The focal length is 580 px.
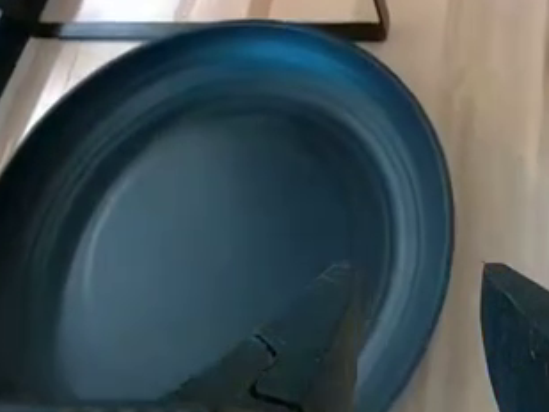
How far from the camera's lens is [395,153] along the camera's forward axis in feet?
0.716

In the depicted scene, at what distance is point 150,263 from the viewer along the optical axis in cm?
25.4

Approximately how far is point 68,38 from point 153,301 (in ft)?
0.562

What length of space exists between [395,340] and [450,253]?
0.035 metres

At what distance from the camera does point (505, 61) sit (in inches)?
9.32

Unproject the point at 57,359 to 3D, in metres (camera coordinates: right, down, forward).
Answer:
(-0.084, 0.061, 0.246)

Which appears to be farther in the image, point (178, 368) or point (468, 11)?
point (468, 11)

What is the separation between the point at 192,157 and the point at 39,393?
110 millimetres

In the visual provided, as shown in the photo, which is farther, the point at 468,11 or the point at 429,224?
the point at 468,11

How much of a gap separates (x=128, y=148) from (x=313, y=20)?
0.107 meters

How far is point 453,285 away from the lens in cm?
20.7

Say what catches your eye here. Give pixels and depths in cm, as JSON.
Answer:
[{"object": "black plate", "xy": [203, 221], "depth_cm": 25.3}]

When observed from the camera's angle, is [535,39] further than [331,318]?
Yes

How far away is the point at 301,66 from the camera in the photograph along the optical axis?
0.246 meters

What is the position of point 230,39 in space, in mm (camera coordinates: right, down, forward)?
(-18, -73, 258)

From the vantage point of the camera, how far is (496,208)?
0.698ft

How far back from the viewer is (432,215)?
0.659 feet

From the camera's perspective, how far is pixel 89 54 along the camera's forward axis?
0.326m
